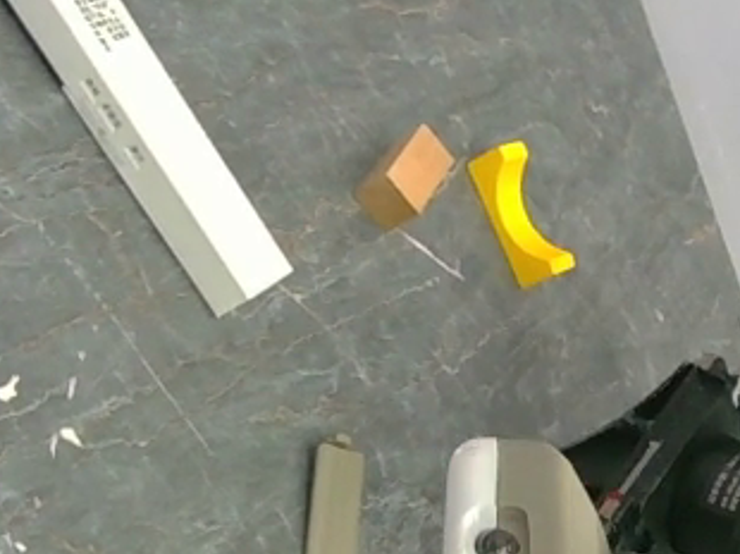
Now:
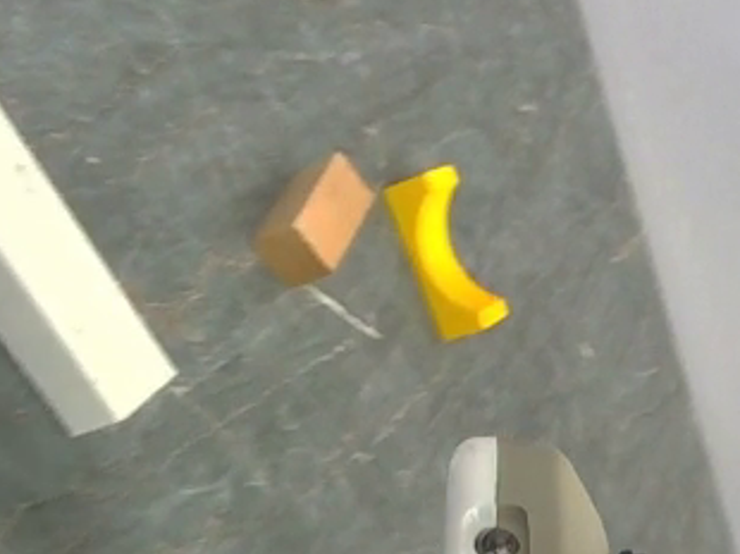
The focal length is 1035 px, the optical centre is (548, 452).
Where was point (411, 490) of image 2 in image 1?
[492, 403]
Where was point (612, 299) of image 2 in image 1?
[684, 275]
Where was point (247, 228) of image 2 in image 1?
[351, 183]
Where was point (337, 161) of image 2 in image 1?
[423, 130]
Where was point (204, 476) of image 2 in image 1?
[317, 363]
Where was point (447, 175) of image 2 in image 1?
[519, 149]
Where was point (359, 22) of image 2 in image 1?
[445, 33]
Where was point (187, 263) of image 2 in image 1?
[304, 205]
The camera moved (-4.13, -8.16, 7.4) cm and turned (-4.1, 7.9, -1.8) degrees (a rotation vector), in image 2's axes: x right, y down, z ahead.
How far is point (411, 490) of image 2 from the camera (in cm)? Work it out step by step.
Same point in image 1: (492, 403)
Lens distortion: small
Corrected for the turn = (492, 403) rotated by (4.1, -7.9, 1.8) degrees = (349, 323)
Shift in y = 323 - 490 = -167 px
Pixels from centre = 323 - 452 = -129 px
Depth = (focal length · move down - pixels from centre · move ahead) / shift = (1035 · (-8.16) - (-129) · 7.4) / (-167) = (-8445.6 - (-954.6)) / (-167) = -7491 / (-167) = 44.9 cm
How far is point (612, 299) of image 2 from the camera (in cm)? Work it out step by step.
Same point in image 1: (684, 275)
Lens distortion: small
Corrected for the turn = (684, 275) rotated by (4.1, -7.9, 1.8) degrees = (548, 202)
Shift in y = 202 - 299 = -97 px
Pixels from centre = 202 - 452 = -250 px
Depth = (focal length · move down - pixels from centre · move ahead) / shift = (1035 · (-8.16) - (-250) · 7.4) / (-97) = (-8445.6 - (-1850)) / (-97) = -6595.6 / (-97) = 68.0 cm
